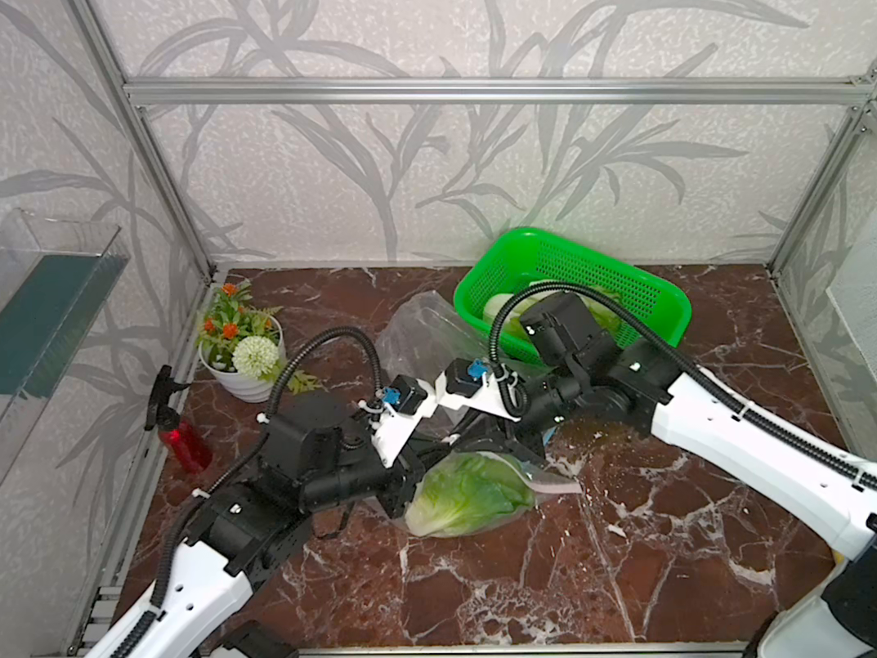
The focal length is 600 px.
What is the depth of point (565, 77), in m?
0.964
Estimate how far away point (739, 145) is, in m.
1.066
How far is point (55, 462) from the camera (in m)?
0.840
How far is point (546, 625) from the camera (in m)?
0.806
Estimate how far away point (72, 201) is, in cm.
87.4
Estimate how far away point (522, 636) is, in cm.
80.0
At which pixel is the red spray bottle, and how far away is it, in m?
(192, 453), 0.916 m
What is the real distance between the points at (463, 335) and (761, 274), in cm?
63.8
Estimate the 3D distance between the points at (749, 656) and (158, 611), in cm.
59.6
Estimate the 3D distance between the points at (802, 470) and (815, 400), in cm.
66.4
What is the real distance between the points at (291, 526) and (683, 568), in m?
0.590
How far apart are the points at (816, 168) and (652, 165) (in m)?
0.300
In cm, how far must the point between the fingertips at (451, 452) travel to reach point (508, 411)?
12.7
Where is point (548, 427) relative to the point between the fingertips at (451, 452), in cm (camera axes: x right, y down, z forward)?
10.6, -4.1, -6.4
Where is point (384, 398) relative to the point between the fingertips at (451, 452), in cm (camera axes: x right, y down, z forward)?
-6.4, -7.8, -11.2
